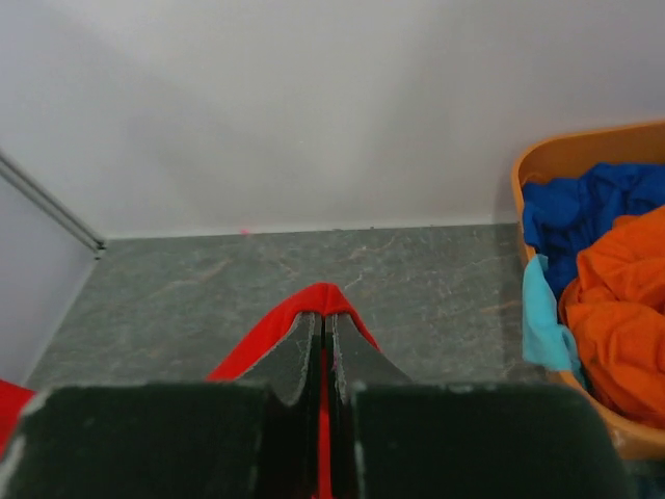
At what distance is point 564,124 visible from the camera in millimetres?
535

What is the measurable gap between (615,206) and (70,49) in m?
0.772

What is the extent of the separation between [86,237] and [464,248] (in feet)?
2.777

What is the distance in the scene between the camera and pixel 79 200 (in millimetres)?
865

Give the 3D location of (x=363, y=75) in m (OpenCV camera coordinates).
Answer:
(0.043, -0.229, 0.529)

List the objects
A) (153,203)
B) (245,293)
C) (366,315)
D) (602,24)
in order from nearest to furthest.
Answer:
(602,24) < (366,315) < (245,293) < (153,203)

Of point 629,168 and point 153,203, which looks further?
point 153,203

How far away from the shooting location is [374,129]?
594mm

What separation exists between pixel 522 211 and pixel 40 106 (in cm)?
76.0

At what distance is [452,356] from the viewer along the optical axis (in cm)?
57.2

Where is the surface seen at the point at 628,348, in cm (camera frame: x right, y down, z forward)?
(28.0, 9.2, 37.8)

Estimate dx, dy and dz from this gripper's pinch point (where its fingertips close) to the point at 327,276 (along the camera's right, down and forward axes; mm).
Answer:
(-3, 24, 564)

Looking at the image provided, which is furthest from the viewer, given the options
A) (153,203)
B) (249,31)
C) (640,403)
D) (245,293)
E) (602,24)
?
(153,203)

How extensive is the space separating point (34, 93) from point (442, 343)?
0.747m

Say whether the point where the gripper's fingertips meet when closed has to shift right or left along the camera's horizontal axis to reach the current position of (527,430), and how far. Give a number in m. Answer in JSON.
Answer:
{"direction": "right", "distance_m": 0.017}

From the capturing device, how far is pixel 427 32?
47.1cm

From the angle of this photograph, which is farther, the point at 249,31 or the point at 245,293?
the point at 245,293

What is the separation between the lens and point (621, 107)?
504 mm

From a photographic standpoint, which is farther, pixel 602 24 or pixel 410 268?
pixel 410 268

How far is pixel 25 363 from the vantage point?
31.21 inches

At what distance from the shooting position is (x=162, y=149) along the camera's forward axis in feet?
2.297

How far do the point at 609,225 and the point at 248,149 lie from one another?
1.729 ft

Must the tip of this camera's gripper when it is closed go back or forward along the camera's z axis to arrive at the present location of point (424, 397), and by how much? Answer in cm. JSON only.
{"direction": "back", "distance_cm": 11.5}

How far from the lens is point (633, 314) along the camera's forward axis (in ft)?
1.273

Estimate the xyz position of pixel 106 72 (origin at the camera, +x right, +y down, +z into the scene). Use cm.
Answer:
(-33.0, -26.2, 59.1)

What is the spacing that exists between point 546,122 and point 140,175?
27.06 inches

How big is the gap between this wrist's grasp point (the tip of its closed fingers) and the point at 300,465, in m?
0.089
